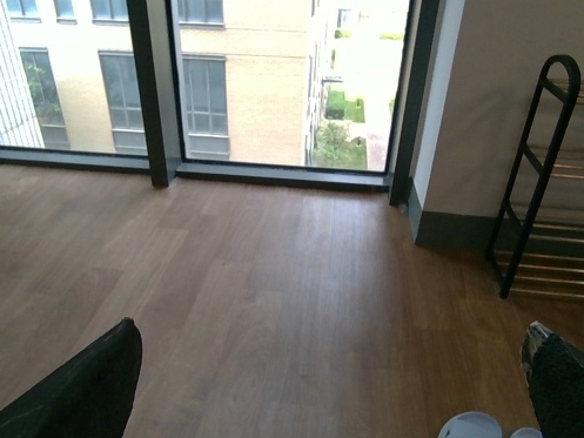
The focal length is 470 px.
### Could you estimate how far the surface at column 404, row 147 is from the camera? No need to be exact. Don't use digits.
Fifty-one inches

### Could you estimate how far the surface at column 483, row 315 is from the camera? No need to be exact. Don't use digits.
Thirty-seven inches

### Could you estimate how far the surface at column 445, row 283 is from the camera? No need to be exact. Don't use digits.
Forty inches

